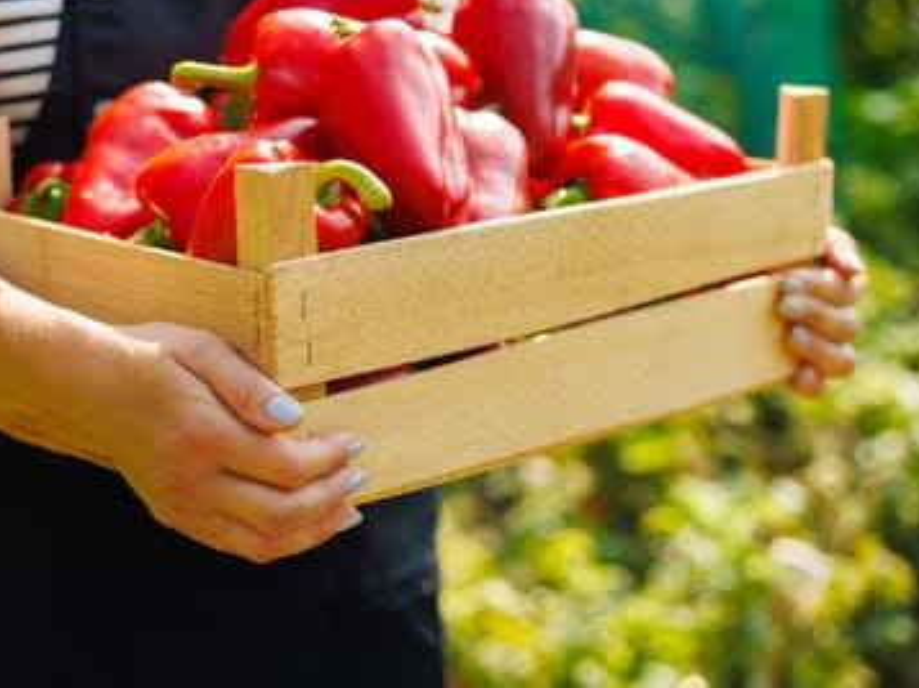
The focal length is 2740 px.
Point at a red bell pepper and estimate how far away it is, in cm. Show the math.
Pixel: (397, 122)
Edges: (356, 32), (444, 225)
Span in the image = sqrt((444 - 356)^2 + (225 - 32)^2) = 212 px
Physical span ≈ 11.1 cm
Depth = focal length * physical span / span in the image = 2740 * 11.1 / 212 = 143.5 cm
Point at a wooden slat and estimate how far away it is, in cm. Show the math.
Pixel: (539, 269)
Edges: (276, 331), (827, 207)
Span in the image = sqrt((827 - 276)^2 + (331 - 207)^2) = 565 px
Physical span ≈ 29.0 cm
Depth = focal length * physical span / span in the image = 2740 * 29.0 / 565 = 140.6 cm
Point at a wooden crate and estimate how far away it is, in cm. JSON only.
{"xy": [454, 305], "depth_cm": 137.3}
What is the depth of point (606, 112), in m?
1.57
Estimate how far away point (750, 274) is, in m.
1.58
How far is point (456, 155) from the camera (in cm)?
143.6
